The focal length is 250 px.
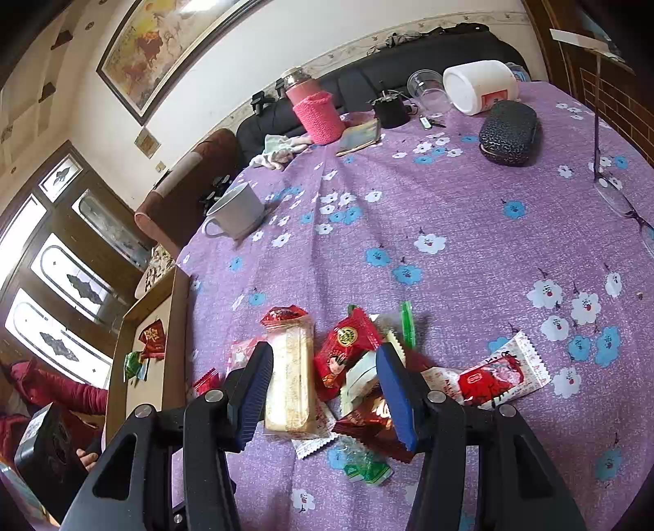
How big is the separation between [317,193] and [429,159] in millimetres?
160

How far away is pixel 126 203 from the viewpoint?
252.2 centimetres

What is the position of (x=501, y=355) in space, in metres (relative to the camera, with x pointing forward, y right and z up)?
(0.112, 0.101, -0.042)

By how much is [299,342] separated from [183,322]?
25.3cm

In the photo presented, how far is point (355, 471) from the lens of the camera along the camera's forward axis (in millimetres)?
118

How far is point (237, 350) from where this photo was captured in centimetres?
22.1

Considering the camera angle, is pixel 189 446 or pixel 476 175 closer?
pixel 189 446

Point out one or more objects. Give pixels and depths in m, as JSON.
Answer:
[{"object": "white wrapper", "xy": [360, 380], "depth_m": 0.140}, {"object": "red-and-white sachet", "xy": [497, 376], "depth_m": 0.101}, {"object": "red packet", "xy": [348, 347], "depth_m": 0.151}]

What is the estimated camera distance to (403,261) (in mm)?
202

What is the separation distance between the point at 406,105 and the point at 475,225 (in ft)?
1.087

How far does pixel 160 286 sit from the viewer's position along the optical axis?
1.350 feet

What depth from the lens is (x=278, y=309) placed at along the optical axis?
8.40 inches

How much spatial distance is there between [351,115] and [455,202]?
41.2cm

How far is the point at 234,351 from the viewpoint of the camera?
8.77 inches

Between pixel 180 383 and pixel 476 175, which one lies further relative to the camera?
pixel 180 383

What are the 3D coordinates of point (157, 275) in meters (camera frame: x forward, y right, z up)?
(1.898, -1.491, 0.059)

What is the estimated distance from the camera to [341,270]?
0.235m

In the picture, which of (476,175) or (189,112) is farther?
(189,112)
